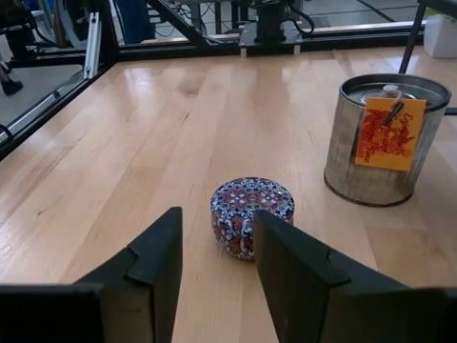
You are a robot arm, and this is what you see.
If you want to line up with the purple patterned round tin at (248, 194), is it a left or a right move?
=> Right
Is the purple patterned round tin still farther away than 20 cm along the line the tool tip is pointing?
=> No
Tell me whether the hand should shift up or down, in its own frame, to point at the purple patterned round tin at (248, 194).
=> Down
